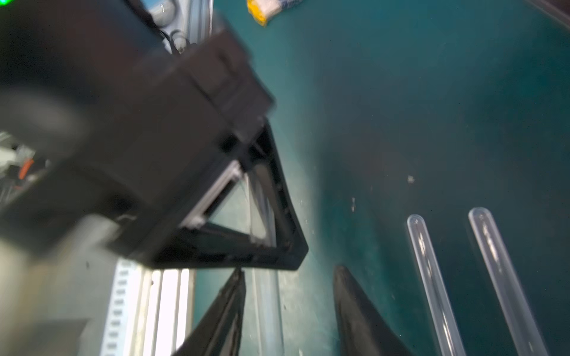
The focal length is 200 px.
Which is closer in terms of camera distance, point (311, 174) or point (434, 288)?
point (434, 288)

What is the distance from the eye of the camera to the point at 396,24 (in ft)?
0.874

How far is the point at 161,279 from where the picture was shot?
0.862 ft

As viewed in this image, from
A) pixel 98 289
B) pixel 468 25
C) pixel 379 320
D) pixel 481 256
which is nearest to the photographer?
pixel 379 320

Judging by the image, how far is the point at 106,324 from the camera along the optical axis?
268mm

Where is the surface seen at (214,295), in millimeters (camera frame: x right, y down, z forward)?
(-82, 140, 232)

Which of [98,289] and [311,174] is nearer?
[311,174]

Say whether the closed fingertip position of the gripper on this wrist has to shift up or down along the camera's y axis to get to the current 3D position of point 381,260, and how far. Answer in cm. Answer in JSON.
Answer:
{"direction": "down", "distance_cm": 3.2}

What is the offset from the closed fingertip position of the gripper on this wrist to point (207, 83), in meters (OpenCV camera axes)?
(-0.022, -0.072, -0.041)

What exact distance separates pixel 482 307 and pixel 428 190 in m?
0.090

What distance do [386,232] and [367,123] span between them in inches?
4.54

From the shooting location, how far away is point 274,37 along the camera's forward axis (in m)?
0.339

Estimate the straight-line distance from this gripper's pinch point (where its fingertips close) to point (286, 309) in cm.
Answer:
13.5

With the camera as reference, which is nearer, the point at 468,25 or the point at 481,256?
the point at 481,256

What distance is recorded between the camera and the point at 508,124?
188 mm

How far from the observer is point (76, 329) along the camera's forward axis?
0.282m

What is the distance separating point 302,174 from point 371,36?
203 millimetres

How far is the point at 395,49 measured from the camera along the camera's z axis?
0.836ft

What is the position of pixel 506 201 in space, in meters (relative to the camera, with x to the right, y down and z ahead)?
(0.190, 0.029, 0.171)

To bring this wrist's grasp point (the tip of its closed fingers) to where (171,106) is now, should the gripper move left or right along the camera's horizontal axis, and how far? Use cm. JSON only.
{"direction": "left", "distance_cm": 3.0}

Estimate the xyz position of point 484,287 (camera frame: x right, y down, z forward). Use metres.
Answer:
(0.158, 0.090, 0.159)

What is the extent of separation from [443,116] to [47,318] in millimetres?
603

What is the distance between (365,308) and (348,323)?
0.033 ft

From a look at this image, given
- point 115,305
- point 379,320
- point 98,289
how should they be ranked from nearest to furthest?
point 379,320, point 115,305, point 98,289

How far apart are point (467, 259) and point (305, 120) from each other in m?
0.206

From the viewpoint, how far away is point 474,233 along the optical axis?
0.172 meters

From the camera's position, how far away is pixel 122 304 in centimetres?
27.0
